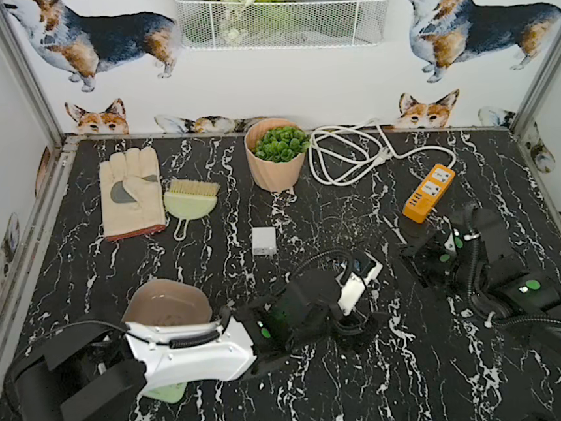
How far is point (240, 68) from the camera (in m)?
1.15
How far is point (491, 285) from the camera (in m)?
0.62
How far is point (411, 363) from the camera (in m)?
0.87
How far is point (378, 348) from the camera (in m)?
0.89
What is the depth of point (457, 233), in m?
0.65
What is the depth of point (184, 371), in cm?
52.7
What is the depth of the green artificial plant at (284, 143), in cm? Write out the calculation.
Real size ≈ 11.1 cm
Endpoints: (258, 143), (309, 143)
Size in pixels = 309 - 258 = 51 px
Focal length ≈ 490 px
Depth = focal length × real size / size in pixels = 490 × 11.1 / 51 = 106.6 cm
